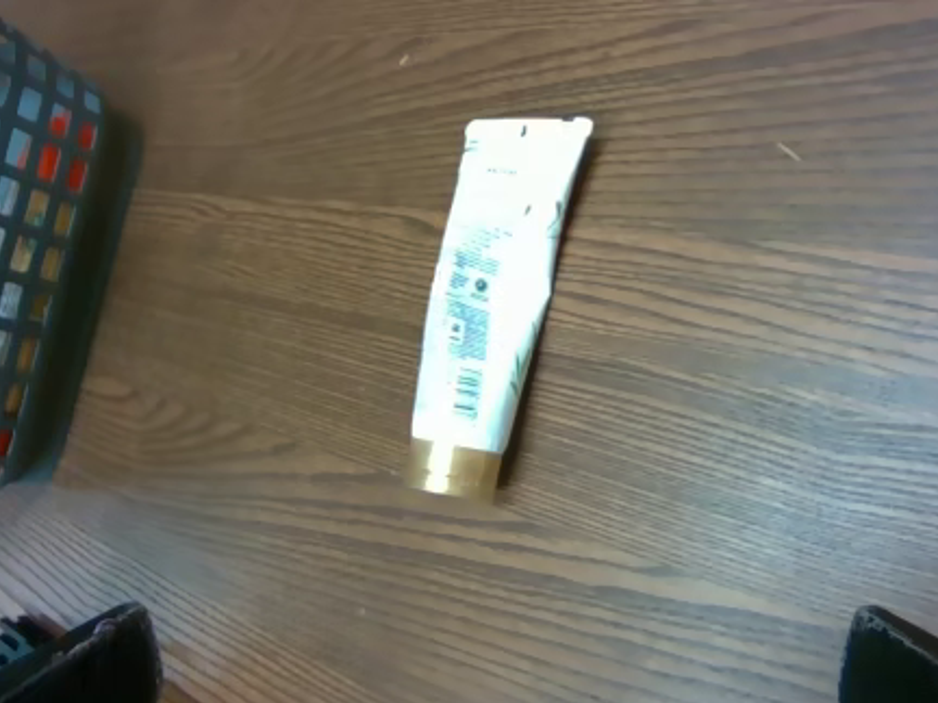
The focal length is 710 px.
The longest visible dimension of the tube at (520, 161) is 210 mm.
Measured from the camera, the tube at (520, 161) is 384 mm away.
